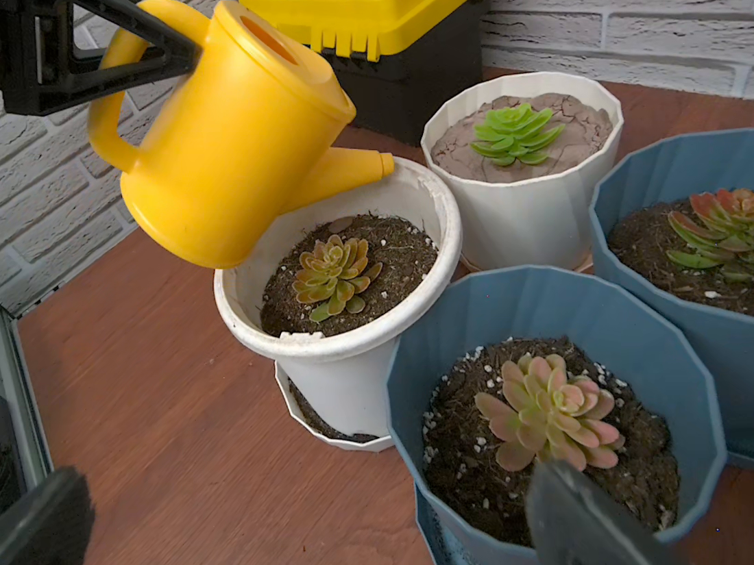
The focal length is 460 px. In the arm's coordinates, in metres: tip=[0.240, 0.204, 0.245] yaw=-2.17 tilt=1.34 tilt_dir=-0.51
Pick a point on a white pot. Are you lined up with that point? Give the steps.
White pot: at (525, 220)
Going straight down, the gripper lands: below the image
Gap right in the image ≈ 0.102 m
Gap up in the image ≈ 0.217 m
Image right, in the arm's axes = (cos(yaw), sin(yaw)) = (cos(-2.17), sin(-2.17)) = (-0.564, -0.826)
Image up, in the arm's axes = (-sin(yaw), cos(yaw)) = (0.826, -0.564)
Move = gap right × image right + gap up × image up = 0.102 × (-0.564, -0.826) + 0.217 × (0.826, -0.564) = (0.122, -0.207) m
Goal = tip + move = (0.240, 0.204) + (0.122, -0.207) = (0.362, -0.003) m
Length of the move = √(0.122² + (-0.207)²) = 0.240 m
Lined up (within 0.02 m)? 0.240 ≥ 0.02, so no
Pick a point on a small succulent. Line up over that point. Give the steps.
Small succulent: at (548, 422)
Going straight down, the gripper lands: below the image
Gap right in the image ≈ 0.066 m
Gap up in the image ≈ 0.070 m
Image right, in the arm's axes = (cos(yaw), sin(yaw)) = (cos(-2.17), sin(-2.17)) = (-0.564, -0.826)
Image up, in the arm's axes = (-sin(yaw), cos(yaw)) = (0.826, -0.564)
Move = gap right × image right + gap up × image up = 0.066 × (-0.564, -0.826) + 0.070 × (0.826, -0.564) = (0.021, -0.094) m
Goal = tip + move = (0.240, 0.204) + (0.021, -0.094) = (0.261, 0.110) m
Length of the move = √(0.021² + (-0.094)²) = 0.096 m
Lined up before moving (within 0.02 m)? 0.096 ≥ 0.02, so no
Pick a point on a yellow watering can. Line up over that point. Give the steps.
Yellow watering can: at (233, 160)
Going straight down, the gripper lands: below the image
Gap right in the image ≈ -0.055 m
Gap up in the image ≈ 0.172 m
Image right, in the arm's axes = (cos(yaw), sin(yaw)) = (cos(-2.17), sin(-2.17)) = (-0.564, -0.826)
Image up, in the arm's axes = (-sin(yaw), cos(yaw)) = (0.826, -0.564)
Move = gap right × image right + gap up × image up = -0.055 × (-0.564, -0.826) + 0.172 × (0.826, -0.564) = (0.173, -0.052) m
Goal = tip + move = (0.240, 0.204) + (0.173, -0.052) = (0.413, 0.152) m
Length of the move = √(0.173² + (-0.052)²) = 0.181 m
Lined up before moving (within 0.02 m)? 0.181 ≥ 0.02, so no
